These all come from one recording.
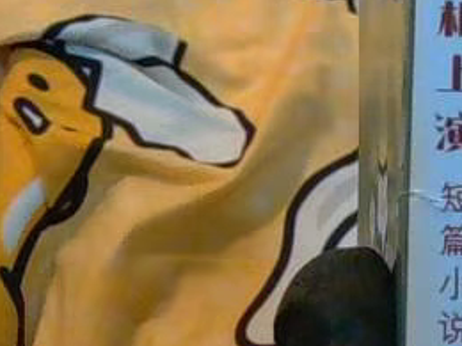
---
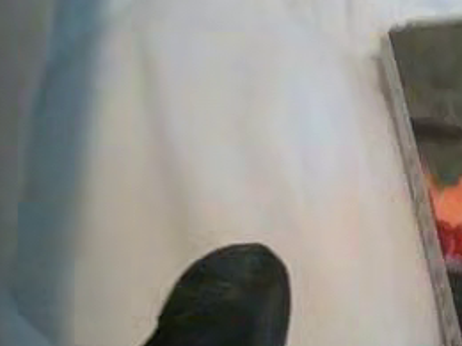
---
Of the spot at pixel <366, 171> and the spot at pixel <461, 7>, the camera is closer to the spot at pixel <366, 171>.
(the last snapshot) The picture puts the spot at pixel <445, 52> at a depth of 0.187m.
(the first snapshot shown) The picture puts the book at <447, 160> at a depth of 0.066m.
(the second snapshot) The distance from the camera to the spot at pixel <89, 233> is 0.174m.
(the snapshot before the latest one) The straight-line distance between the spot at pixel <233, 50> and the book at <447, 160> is 0.384m.
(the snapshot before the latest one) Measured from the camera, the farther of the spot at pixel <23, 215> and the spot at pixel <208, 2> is the spot at pixel <208, 2>.
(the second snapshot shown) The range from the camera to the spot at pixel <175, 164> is 0.181m.
